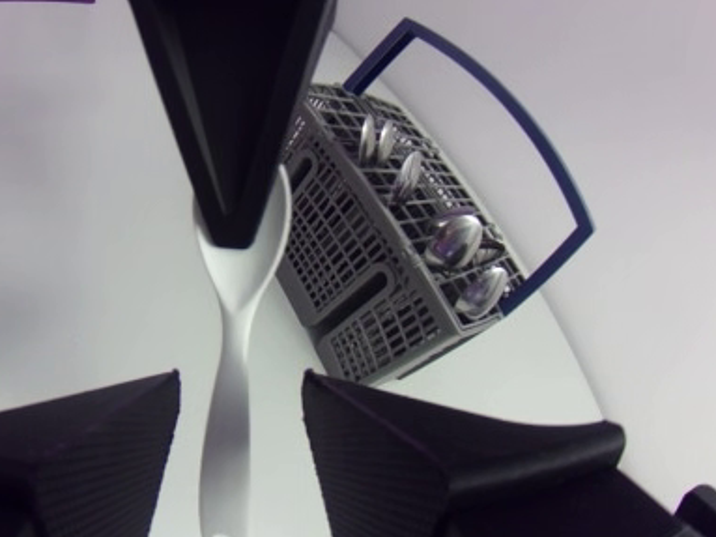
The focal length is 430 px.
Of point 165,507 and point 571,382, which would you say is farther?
point 571,382

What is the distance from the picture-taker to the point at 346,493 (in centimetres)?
7.9

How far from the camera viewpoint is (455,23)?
721mm

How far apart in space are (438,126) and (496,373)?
50.9 centimetres

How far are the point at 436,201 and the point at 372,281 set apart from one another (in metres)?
0.084

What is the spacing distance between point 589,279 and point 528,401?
29.2cm

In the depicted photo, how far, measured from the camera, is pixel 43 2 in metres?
0.363

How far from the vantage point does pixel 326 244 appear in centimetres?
30.6

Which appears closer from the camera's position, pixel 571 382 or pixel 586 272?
pixel 571 382

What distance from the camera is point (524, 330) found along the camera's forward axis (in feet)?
1.921

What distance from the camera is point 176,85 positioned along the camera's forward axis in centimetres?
8.3

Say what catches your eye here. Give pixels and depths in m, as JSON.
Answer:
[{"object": "handle", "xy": [225, 444], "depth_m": 0.106}]

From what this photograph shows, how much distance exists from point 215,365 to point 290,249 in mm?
109

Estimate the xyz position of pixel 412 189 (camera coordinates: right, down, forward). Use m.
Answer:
(0.036, -0.049, 0.267)

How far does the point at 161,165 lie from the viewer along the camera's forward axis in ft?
1.087

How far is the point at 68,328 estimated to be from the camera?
0.687 feet

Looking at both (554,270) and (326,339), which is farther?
(326,339)

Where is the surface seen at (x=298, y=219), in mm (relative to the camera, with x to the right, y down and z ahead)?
(-45, -37, 317)
